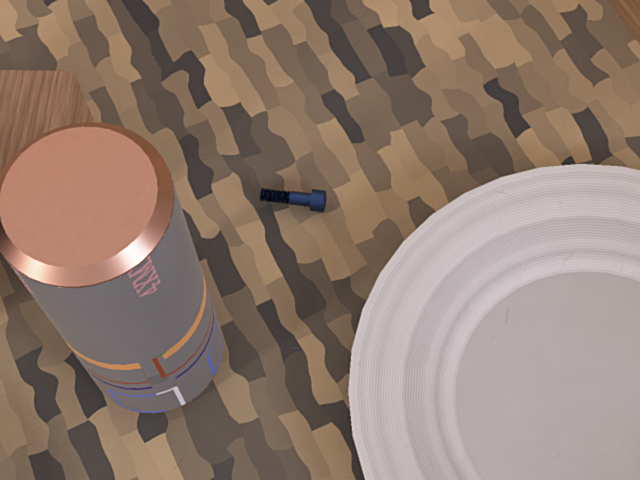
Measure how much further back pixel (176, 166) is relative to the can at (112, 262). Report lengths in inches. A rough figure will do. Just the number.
6
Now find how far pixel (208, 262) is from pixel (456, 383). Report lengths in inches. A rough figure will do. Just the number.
4
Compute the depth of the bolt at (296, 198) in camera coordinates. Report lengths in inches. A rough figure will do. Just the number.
17
